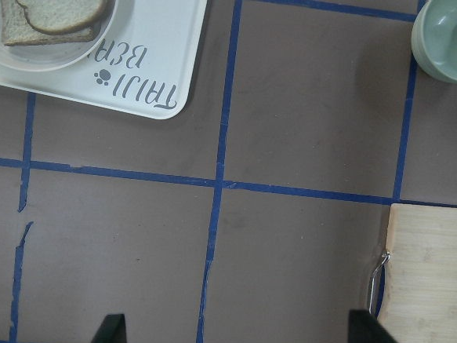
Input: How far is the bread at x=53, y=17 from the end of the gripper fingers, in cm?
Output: about 39.9 cm
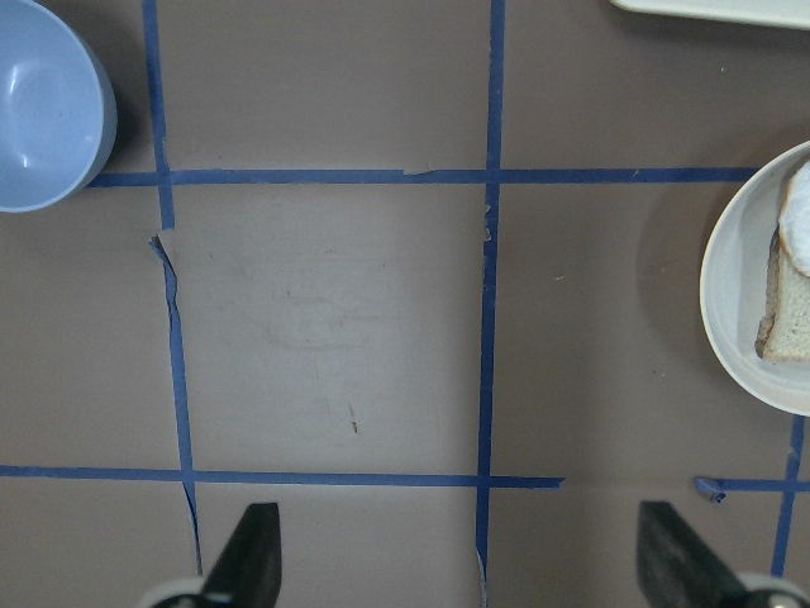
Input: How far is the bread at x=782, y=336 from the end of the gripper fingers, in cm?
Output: about 36.3 cm
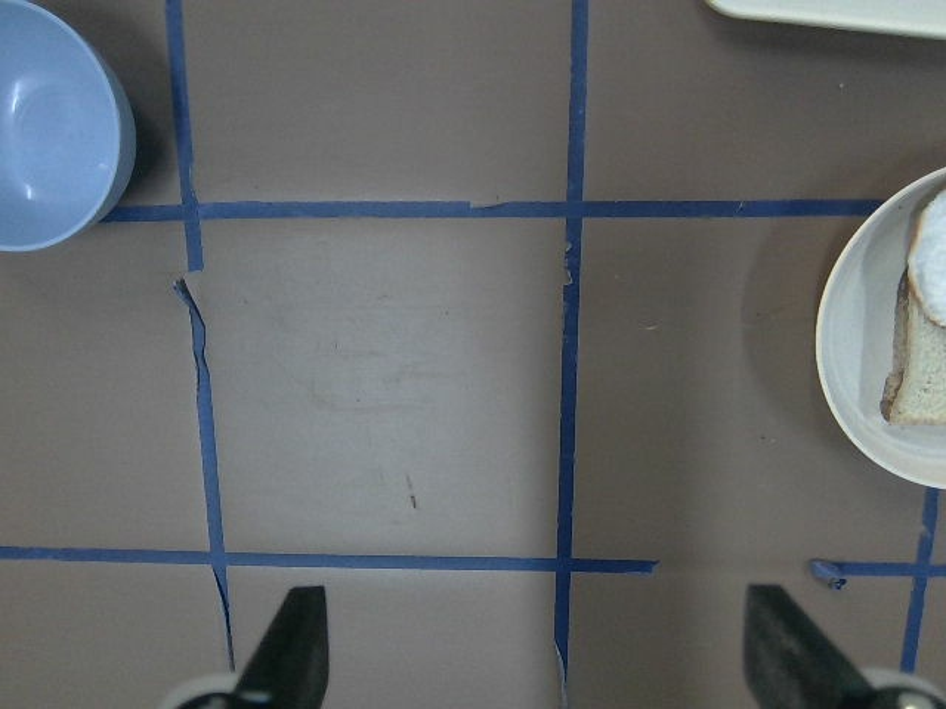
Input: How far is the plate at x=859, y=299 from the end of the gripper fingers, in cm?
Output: about 35.2 cm
